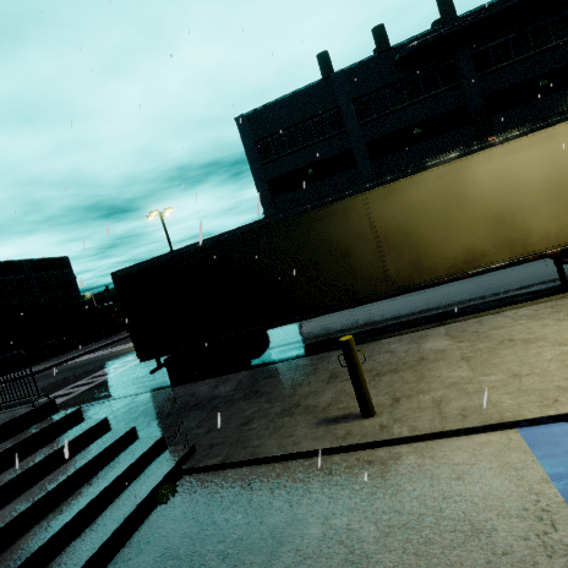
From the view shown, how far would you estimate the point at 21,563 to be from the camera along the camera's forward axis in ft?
12.5

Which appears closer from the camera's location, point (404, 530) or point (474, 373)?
point (404, 530)

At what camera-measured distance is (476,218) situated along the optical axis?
901 centimetres

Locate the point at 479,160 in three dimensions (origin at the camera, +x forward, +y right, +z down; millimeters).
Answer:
(8862, 4271, -2699)

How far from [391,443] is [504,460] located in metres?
1.28

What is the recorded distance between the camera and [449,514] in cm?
357

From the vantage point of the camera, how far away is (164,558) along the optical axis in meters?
4.03

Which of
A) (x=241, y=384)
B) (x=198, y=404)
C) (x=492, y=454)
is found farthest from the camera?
(x=241, y=384)

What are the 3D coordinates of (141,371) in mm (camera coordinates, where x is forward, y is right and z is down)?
(17773, -6622, 4060)

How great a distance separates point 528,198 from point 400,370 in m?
4.84

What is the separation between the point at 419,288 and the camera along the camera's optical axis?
9.45 meters

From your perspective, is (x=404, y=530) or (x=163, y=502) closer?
(x=404, y=530)

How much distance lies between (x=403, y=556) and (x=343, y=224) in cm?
745

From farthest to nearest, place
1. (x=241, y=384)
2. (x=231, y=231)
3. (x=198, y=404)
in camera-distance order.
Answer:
(x=231, y=231) > (x=241, y=384) > (x=198, y=404)

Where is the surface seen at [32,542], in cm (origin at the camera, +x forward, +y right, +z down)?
(414, -276, 284)

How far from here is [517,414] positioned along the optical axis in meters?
4.71

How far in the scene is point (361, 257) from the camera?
31.8 feet

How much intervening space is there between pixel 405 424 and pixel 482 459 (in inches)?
44.2

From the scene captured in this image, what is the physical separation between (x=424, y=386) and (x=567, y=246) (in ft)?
16.7

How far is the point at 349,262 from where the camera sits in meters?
9.79

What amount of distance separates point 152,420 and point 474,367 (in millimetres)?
6662

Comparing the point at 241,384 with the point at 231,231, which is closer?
the point at 241,384

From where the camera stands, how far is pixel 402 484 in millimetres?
4183
